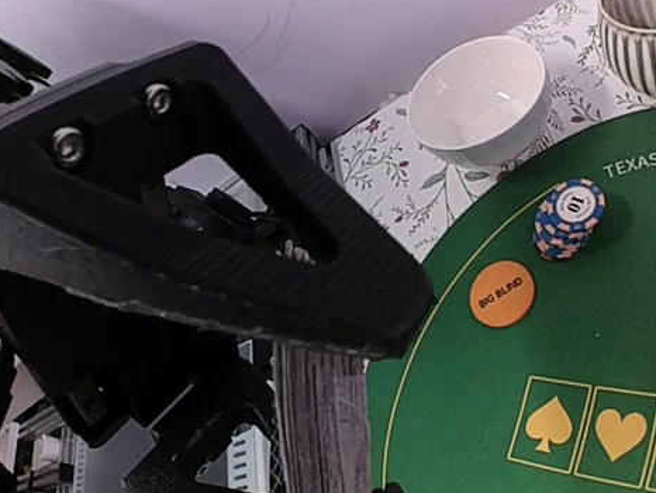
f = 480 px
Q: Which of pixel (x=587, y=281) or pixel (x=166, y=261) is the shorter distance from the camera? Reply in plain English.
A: Of pixel (x=166, y=261) and pixel (x=587, y=281), the one nearer the lens is pixel (x=166, y=261).
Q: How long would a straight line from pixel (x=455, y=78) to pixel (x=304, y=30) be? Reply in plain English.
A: In the real scene, pixel (x=455, y=78) and pixel (x=304, y=30) are separated by 202mm, point to point.
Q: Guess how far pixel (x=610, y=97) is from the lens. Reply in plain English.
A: The estimated depth of pixel (x=610, y=97) from the camera is 329mm.
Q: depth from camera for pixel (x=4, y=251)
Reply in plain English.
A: The distance from the camera to pixel (x=4, y=251) is 68mm.
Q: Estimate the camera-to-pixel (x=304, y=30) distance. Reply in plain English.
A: The z-distance from the camera to pixel (x=304, y=30) is 496mm.
